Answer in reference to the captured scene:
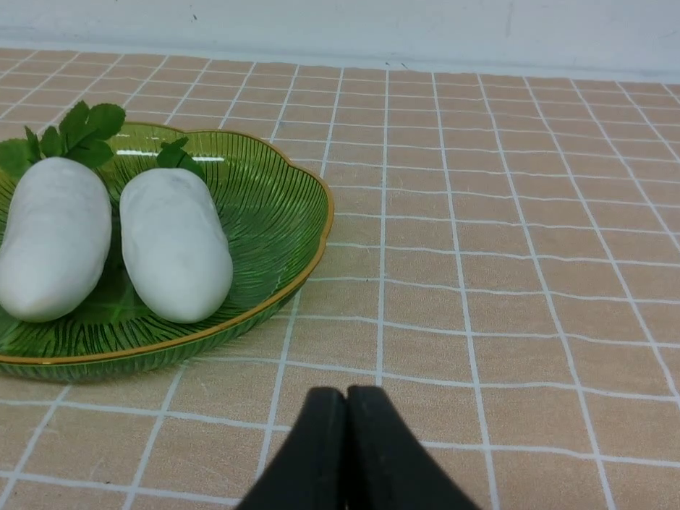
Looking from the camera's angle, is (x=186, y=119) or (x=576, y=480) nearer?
(x=576, y=480)

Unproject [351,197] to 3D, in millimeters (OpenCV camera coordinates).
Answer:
(9, -42, 484)

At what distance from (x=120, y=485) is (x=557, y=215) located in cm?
34.9

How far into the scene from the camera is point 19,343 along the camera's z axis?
1.084ft

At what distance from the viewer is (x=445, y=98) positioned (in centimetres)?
67.3

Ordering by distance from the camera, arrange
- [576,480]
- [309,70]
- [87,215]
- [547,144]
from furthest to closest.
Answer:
[309,70]
[547,144]
[87,215]
[576,480]

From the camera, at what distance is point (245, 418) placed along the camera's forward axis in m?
0.299

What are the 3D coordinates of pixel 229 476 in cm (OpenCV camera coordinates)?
(-4.6, 9.3, 27.2)

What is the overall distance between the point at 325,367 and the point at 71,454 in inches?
4.86

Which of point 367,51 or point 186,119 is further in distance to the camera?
point 367,51

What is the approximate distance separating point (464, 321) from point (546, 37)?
0.485m

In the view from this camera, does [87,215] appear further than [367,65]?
No

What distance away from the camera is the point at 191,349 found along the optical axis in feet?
1.008

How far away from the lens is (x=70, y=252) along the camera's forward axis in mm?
329

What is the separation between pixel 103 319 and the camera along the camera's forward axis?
1.157ft

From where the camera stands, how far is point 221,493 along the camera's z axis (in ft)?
0.870

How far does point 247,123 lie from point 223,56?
0.199 metres

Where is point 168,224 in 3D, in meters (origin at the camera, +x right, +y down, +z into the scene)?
(-0.090, -0.016, 0.343)

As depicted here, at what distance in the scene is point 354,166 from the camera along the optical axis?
530 mm

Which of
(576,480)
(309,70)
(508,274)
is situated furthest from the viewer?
(309,70)

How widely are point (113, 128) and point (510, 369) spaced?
30.0 cm

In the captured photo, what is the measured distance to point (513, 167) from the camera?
0.544m

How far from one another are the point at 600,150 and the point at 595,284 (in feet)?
0.705
